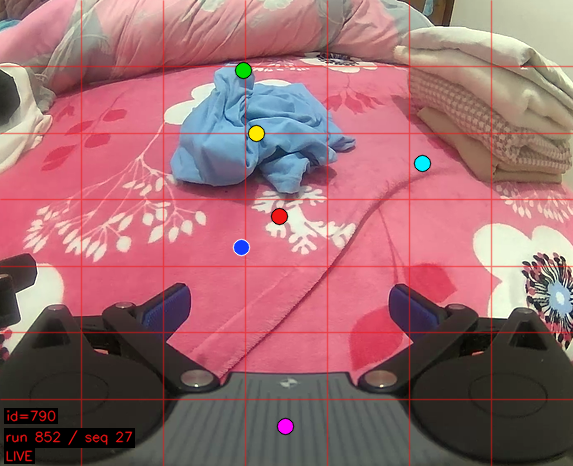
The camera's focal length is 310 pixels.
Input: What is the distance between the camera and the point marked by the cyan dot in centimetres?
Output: Around 41.3 centimeters
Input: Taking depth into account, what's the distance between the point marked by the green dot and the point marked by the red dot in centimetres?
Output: Around 20.6 centimeters
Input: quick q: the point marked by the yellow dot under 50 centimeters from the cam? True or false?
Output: True
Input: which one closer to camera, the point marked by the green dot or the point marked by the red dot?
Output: The point marked by the red dot
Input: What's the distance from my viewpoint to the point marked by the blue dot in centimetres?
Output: Around 26.7 centimeters
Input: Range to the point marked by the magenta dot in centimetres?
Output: Around 4.6 centimeters
